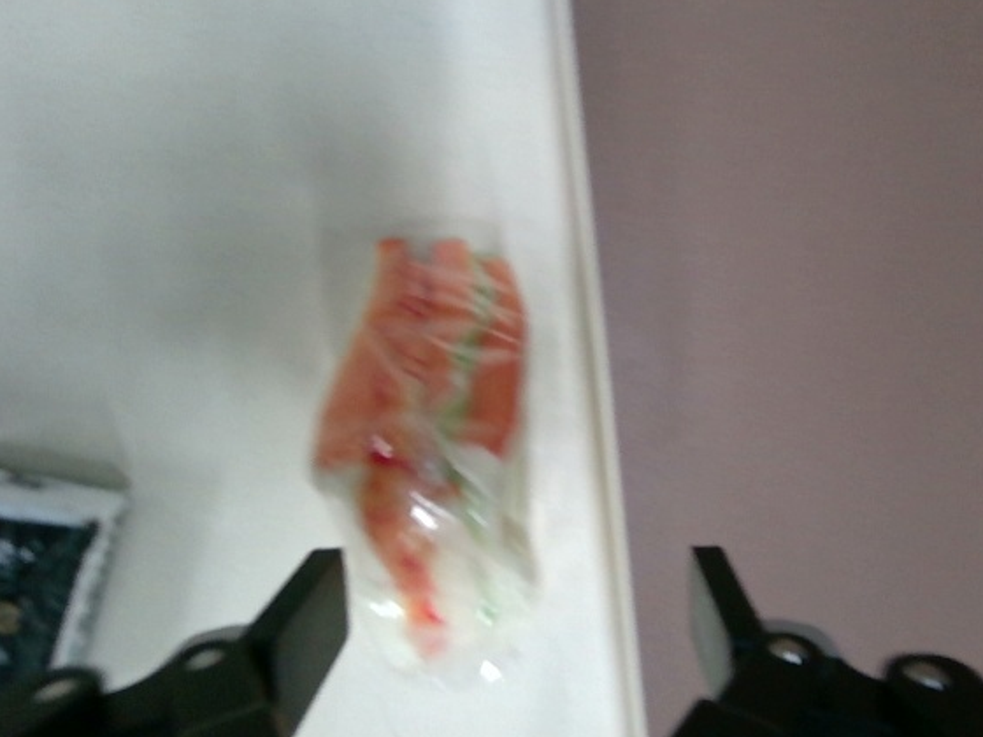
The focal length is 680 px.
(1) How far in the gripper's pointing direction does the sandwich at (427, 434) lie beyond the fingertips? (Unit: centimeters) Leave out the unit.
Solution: 5.4
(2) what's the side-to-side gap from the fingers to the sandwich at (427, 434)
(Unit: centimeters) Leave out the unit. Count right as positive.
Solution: -3.3
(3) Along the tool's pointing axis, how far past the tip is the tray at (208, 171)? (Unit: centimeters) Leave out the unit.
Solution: 8.3
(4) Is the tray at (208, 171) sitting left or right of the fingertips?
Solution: left
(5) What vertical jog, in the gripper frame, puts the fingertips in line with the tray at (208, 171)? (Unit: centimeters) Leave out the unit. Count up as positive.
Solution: 9.7
